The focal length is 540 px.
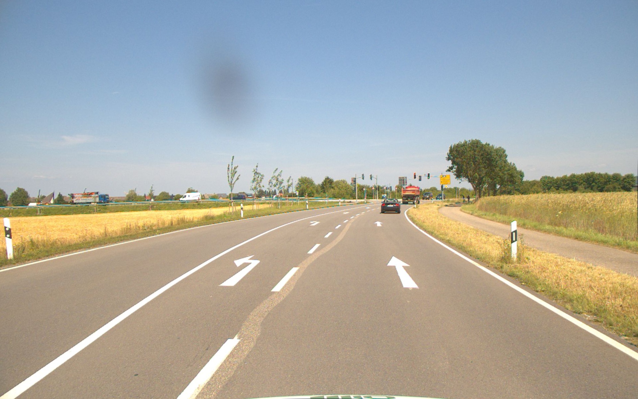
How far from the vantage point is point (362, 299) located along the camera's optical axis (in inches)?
307

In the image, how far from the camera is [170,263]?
39.5ft

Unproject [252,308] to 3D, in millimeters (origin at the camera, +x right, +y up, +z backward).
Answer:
(-971, -1439, -7243)

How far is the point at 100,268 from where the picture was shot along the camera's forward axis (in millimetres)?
11244

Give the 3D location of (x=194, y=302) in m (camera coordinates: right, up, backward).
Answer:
(-1.84, -1.43, -7.64)

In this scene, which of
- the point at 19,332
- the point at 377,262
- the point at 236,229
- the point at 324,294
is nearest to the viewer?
the point at 19,332

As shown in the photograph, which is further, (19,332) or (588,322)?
(588,322)

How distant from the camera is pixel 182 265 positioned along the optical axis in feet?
38.5

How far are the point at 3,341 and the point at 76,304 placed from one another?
192 centimetres

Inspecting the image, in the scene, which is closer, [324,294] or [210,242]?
[324,294]

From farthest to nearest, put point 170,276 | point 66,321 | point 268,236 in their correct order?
point 268,236 > point 170,276 > point 66,321

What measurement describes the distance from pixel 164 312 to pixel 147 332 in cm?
95

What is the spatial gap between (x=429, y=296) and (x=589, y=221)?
17.9 metres

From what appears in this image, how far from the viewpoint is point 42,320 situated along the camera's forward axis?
6.52 metres

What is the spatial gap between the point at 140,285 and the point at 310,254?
557 centimetres

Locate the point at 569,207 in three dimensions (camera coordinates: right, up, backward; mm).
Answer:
(11831, -525, -25844)

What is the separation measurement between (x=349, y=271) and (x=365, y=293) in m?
2.42

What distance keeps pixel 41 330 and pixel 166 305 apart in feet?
5.46

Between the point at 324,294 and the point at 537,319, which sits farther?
the point at 324,294

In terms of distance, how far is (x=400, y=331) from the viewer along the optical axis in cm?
599

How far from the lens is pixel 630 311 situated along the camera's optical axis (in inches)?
268

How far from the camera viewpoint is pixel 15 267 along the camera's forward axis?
453 inches

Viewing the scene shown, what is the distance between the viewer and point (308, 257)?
13.2 meters
